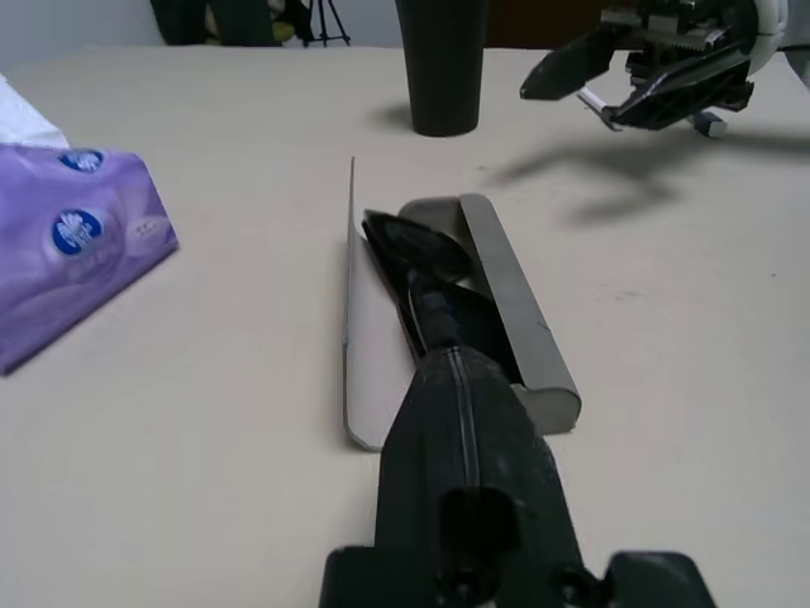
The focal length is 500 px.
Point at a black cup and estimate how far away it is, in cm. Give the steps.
Location: (443, 31)
Endpoints: (406, 68), (481, 68)
Size in the image = 481 - 406 = 75 px
Actual size ≈ 6.2 cm
Distance = focal length · actual size / size in the image = 500 · 6.2 / 75 = 41.3 cm
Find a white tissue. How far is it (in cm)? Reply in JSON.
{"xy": [23, 126], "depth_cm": 26.5}
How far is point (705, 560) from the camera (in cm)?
14.4
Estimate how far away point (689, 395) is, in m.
0.192
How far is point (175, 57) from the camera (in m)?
0.840
